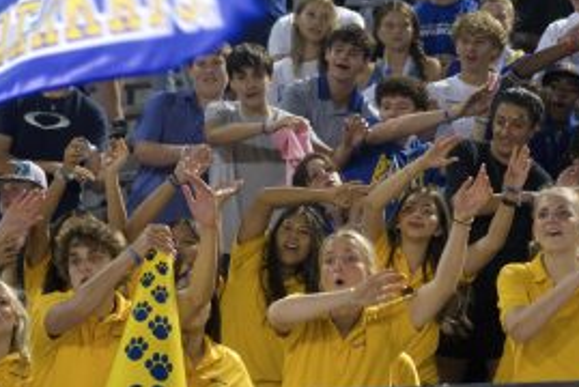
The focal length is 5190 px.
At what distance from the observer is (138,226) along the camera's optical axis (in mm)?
20718

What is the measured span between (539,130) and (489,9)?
8.70 feet

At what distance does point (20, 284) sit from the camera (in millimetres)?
20326

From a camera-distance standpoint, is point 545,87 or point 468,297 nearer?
point 468,297

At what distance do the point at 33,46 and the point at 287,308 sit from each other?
5.51 meters

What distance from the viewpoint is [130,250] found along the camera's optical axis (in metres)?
17.4

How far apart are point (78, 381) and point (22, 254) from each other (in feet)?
9.39

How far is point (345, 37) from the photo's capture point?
73.1 feet

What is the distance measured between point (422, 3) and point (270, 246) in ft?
22.6

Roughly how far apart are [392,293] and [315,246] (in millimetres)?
2282

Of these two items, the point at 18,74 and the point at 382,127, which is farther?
the point at 382,127

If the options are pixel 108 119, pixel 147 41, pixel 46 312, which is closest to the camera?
pixel 147 41

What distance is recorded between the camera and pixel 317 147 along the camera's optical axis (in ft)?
70.6

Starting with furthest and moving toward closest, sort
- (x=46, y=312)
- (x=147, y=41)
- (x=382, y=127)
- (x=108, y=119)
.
(x=108, y=119) → (x=382, y=127) → (x=46, y=312) → (x=147, y=41)

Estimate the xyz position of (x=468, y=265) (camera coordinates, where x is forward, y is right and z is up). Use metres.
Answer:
(18.64, 0.64, -0.26)

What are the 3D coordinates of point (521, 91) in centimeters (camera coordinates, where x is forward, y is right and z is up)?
(2035, 91, 40)

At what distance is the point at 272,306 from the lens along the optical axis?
55.2 ft

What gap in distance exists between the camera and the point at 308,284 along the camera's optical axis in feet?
61.0

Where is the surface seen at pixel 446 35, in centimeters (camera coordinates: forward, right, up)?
(2527, 77, 77)

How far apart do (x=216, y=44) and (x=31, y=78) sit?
0.40m

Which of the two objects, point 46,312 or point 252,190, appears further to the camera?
point 252,190

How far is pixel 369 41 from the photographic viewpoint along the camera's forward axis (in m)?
22.5

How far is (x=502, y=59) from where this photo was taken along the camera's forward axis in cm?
2319
